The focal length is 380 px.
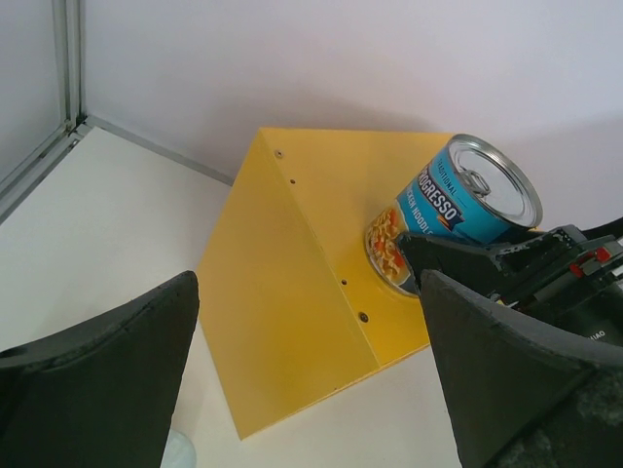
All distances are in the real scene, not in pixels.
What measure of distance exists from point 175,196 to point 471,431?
0.682 meters

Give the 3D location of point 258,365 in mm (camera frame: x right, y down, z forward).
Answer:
(-65, 151, 439)

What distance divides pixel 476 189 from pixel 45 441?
10.03 inches

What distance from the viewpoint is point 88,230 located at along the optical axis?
0.592m

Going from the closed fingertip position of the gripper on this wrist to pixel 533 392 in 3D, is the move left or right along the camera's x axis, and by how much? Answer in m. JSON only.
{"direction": "right", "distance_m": 0.045}

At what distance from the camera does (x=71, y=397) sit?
0.072m

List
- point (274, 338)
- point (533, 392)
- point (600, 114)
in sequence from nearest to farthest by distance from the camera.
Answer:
point (533, 392), point (274, 338), point (600, 114)

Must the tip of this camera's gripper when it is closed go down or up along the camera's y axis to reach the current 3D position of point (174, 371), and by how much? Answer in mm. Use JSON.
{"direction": "down", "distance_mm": 27}

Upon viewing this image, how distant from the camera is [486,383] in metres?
0.094

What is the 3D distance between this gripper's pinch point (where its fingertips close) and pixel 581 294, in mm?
157

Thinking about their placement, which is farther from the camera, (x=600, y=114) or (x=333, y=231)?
(x=600, y=114)

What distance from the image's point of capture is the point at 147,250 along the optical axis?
2.030ft

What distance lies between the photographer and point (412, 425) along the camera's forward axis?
652 mm

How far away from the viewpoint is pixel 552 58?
1.746ft

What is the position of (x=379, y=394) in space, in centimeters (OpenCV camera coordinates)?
(11.3, 27.8, 65.8)

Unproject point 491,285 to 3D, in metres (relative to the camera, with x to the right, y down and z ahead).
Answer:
(0.105, 0.030, 0.225)

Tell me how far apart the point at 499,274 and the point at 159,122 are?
2.251 feet

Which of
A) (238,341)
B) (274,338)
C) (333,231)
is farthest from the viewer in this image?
(238,341)

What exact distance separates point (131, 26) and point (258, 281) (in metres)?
0.479

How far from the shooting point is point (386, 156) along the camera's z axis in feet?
1.404

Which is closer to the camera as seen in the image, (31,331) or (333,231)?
(333,231)

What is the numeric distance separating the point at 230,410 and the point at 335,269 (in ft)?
1.147

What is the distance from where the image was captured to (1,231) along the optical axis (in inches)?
21.09

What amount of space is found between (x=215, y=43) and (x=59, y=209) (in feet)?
1.175

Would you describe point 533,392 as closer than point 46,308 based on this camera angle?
Yes

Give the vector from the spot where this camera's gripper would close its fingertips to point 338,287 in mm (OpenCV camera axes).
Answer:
(21, 23, 149)

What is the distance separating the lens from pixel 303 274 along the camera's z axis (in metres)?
0.334
